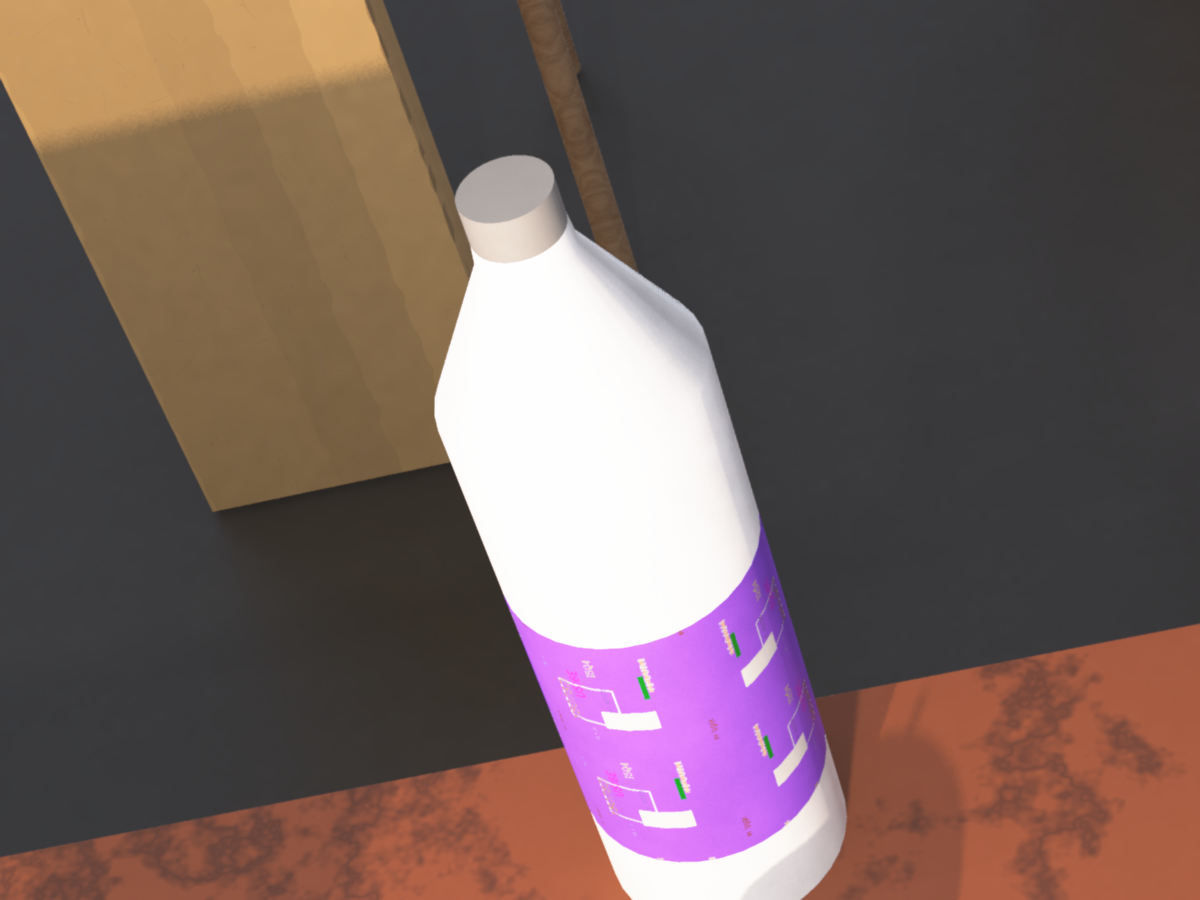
1. nearer the camera? the bottle located at [633, 556] or the surface at [829, 689]
Reply in plain English.
In the depth comparison of the bottle located at [633, 556] and the surface at [829, 689], the closer one is the bottle located at [633, 556].
2. What's the z-distance of the surface at [5, 482] from the camera (m)? Reply in plain English.
The distance from the camera to the surface at [5, 482] comes out to 2.7 m.
3. Quick one: the surface at [519, 541] nearer the lens than the surface at [218, 450]? Return a boolean.
true
4. How far does the surface at [409, 518] lie from the point of view of this shot (m)? Reply in plain English.
The surface at [409, 518] lies at roughly 2.5 m from the camera.
5. What's the depth of the surface at [584, 765] in this frame (m)? Reply in plain English.
The surface at [584, 765] appears at a camera distance of 1.0 m.
